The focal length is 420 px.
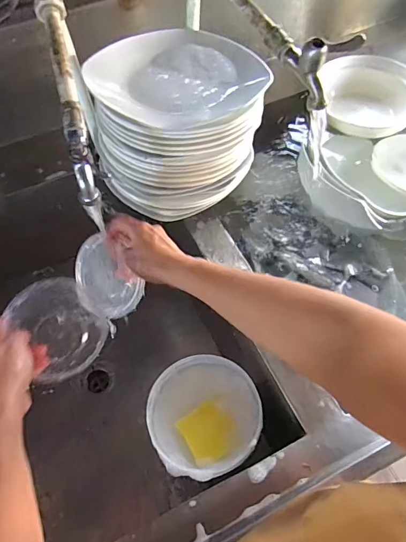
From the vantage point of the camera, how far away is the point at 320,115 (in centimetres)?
55.6

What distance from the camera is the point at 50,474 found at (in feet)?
2.523

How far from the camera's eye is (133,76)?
2.018 feet

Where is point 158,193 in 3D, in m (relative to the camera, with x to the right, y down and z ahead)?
(-0.070, -0.121, 0.657)

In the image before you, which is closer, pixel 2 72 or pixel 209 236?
pixel 209 236

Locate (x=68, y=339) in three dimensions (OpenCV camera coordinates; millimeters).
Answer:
(-160, 82, 500)

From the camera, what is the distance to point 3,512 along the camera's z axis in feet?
1.100

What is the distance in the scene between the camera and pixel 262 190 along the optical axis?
0.760 meters

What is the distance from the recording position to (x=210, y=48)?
645 mm

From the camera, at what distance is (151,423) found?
23.51 inches

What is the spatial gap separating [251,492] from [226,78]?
1.832 ft

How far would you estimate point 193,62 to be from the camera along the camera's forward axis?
0.636 m

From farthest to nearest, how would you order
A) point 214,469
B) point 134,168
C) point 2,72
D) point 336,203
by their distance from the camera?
point 2,72 > point 336,203 > point 134,168 > point 214,469

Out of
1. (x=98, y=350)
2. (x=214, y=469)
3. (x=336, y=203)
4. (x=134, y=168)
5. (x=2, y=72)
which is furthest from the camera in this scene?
(x=2, y=72)

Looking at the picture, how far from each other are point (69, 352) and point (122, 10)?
0.567m

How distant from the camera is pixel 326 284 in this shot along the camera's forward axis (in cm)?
67.5

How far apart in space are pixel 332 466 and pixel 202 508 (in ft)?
0.542

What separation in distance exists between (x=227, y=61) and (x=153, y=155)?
0.608ft

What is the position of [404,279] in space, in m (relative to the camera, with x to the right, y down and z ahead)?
(0.343, 0.014, 0.714)

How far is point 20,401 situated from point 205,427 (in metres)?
0.292

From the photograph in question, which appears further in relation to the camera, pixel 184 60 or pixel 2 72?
pixel 2 72

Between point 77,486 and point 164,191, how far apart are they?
1.804ft

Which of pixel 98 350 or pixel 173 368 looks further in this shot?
pixel 173 368
